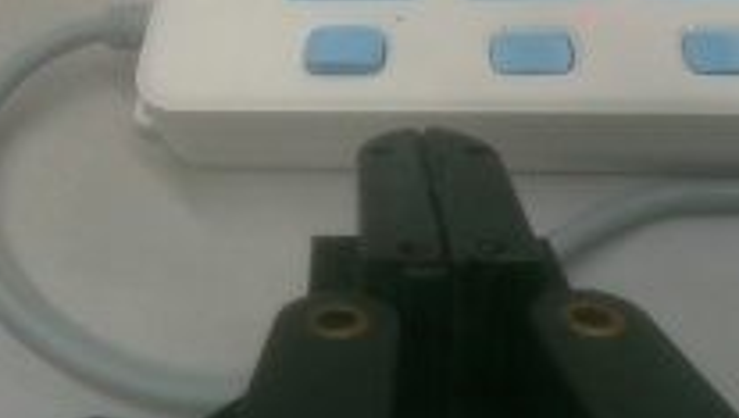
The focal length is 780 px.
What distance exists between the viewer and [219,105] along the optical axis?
172 millimetres

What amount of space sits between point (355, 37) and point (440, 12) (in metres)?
0.02

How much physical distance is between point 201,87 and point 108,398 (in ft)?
0.24

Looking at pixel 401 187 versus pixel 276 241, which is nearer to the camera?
pixel 401 187

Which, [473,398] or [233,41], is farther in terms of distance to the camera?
[233,41]

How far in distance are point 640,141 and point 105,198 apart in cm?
13.1

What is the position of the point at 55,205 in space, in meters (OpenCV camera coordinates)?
(-0.081, -0.001, 0.198)

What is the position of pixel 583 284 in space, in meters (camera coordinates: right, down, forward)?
(0.048, 0.016, 0.178)

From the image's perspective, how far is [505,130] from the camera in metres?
0.17

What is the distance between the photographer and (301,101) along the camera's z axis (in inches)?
6.72

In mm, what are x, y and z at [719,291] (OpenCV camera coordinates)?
(77, 18, 175)

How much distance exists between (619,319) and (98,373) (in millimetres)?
134

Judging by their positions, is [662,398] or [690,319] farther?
[690,319]

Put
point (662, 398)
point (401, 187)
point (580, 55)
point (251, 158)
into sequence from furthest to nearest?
point (251, 158), point (580, 55), point (401, 187), point (662, 398)

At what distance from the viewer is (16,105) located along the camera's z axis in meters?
0.21

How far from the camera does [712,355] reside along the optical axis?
6.68 inches

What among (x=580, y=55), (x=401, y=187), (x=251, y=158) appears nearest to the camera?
(x=401, y=187)

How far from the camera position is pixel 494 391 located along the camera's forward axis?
0.08m

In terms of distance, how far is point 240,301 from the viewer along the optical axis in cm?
18.3

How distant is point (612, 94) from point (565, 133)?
0.01 m

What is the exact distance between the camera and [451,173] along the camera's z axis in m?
0.10

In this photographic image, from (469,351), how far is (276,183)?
121 millimetres

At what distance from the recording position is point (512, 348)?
8.0cm
